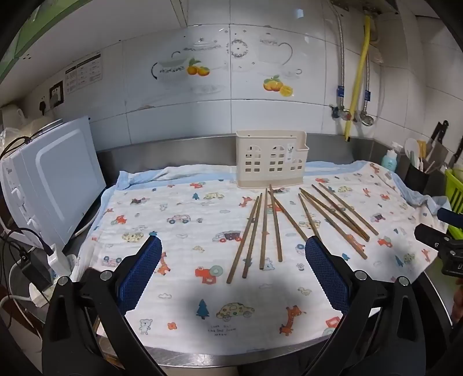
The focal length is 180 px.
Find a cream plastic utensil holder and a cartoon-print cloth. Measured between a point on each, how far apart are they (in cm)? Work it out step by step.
Cream plastic utensil holder: at (269, 157), depth: about 43.3 cm
Cartoon-print cloth: at (187, 310), depth: about 20.1 cm
Gap in the image plane: about 29.1 cm
Depth gap = 43.3 - 20.1 = 23.2 cm
Distance = sqrt(gap in the image plane^2 + depth gap^2) = sqrt(29.1^2 + 23.2^2) = 37.2 cm
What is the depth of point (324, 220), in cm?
35.5
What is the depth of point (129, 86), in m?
0.407
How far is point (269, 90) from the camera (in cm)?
48.5
